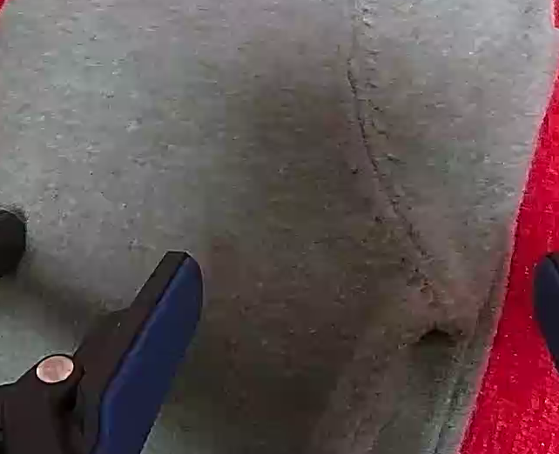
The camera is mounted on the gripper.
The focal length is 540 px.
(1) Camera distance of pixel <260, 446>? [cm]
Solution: The camera is 13 centimetres from pixel <260, 446>.
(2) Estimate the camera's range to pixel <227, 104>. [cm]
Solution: 16 centimetres from the camera.
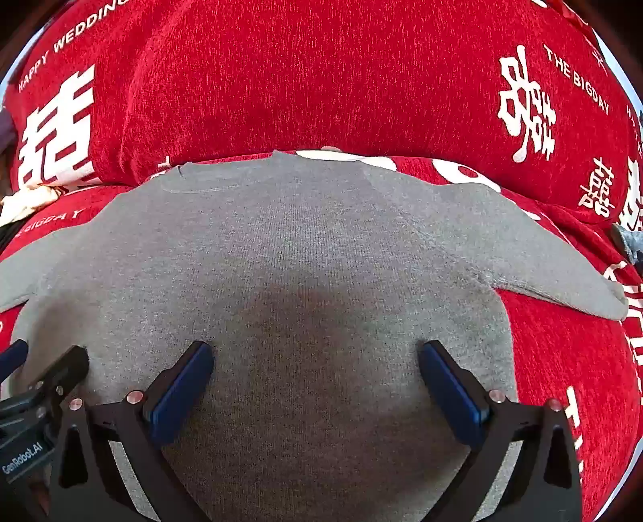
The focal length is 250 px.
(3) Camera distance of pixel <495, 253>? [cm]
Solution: The camera is 16 centimetres from pixel <495, 253>.
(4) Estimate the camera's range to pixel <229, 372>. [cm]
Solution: 10 centimetres from the camera.
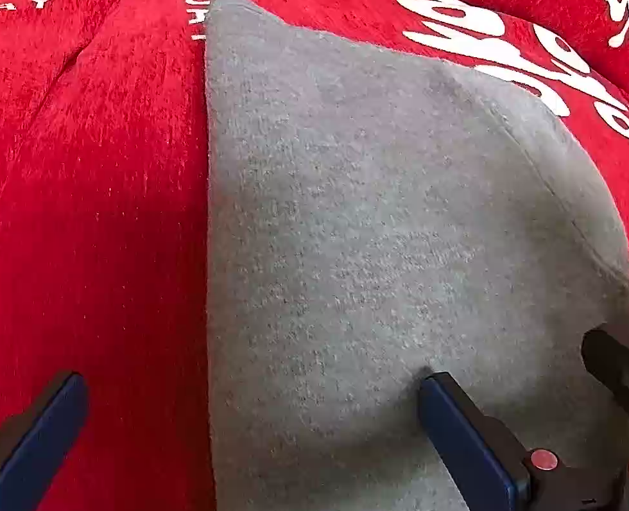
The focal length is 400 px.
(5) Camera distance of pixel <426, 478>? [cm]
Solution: The camera is 10 centimetres from pixel <426, 478>.
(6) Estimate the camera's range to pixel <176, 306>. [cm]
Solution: 15 centimetres from the camera.
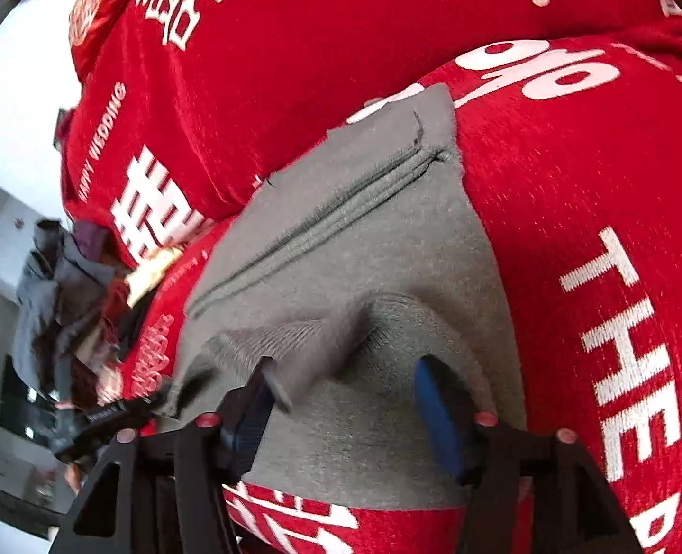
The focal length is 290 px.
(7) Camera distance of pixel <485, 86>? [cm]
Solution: The camera is 22 centimetres from pixel <485, 86>.
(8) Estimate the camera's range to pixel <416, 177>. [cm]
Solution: 19 centimetres from the camera.
